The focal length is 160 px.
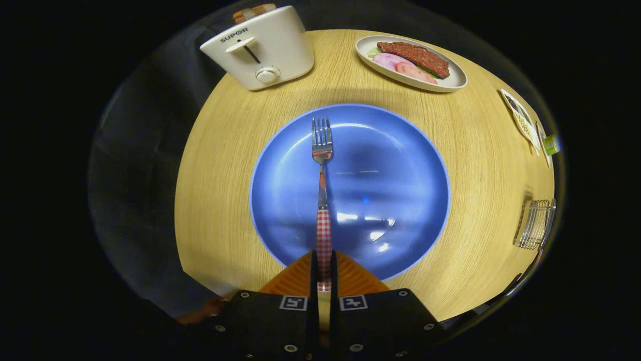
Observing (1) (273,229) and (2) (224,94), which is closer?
(1) (273,229)

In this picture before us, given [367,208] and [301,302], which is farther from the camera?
[367,208]

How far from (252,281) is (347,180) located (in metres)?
0.222

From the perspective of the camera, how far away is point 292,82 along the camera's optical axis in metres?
0.206

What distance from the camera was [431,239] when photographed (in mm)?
135

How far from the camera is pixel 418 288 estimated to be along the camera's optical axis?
0.152m

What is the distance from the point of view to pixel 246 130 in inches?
8.32

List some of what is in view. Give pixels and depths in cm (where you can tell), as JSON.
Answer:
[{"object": "fork", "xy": [322, 201]}, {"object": "blue plate", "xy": [400, 166], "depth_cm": 16.2}, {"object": "wire cutlery holder", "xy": [535, 224]}]

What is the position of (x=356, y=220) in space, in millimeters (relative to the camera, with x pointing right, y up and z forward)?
(33, -41, 169)

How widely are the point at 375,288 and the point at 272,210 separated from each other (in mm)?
140

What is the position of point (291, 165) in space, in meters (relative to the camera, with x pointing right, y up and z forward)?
(-0.038, 0.028, 0.181)

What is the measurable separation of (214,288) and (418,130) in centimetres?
45.1

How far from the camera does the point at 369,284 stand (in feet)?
0.271

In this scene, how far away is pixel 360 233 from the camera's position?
16.6cm

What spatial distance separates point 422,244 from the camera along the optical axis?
0.456 ft

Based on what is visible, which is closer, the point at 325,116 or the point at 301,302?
the point at 301,302

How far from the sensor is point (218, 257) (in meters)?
0.208

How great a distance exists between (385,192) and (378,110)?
101 millimetres
